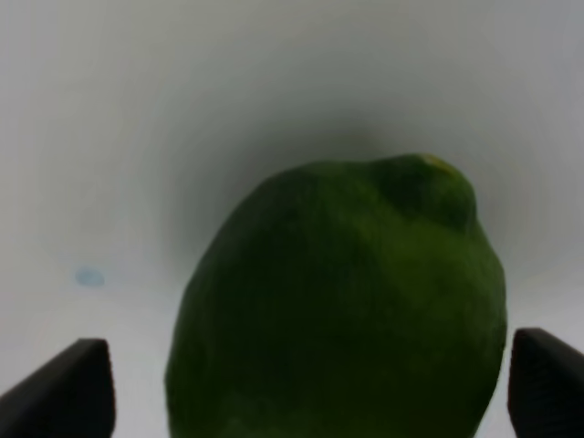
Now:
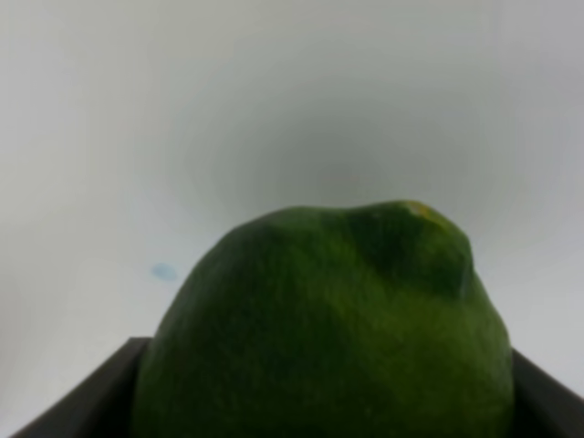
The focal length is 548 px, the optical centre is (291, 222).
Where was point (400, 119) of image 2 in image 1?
[338, 42]
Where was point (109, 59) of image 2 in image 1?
out of view
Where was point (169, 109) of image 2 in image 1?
[68, 91]
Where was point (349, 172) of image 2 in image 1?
[293, 120]
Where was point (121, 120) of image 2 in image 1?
[20, 118]
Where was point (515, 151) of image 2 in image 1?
[488, 48]
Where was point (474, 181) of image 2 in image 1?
[446, 98]
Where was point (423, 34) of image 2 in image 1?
out of view
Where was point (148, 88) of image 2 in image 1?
[38, 72]
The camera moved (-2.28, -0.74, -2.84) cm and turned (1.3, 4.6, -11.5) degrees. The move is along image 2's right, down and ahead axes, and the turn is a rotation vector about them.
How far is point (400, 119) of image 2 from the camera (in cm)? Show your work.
In image 1: (338, 42)
Lens distortion: small
Without the rotation = (338, 42) rotated by (-1.3, -4.6, 11.5) degrees = (327, 65)
Parallax in x = 327 - 400 = -73 px
Pixels from centre = 327 - 291 = 36 px
Depth = (focal length * move right - pixels from centre * move ahead) / parallax = (548 * (-2.28) - 36 * (-2.84)) / (-73) = (-1249.44 - (-102.24)) / (-73) = -1147.2 / (-73) = 15.7 cm
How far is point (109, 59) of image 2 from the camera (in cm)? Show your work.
In image 1: out of view, so can't triangulate
Estimated depth: about 15.8 cm
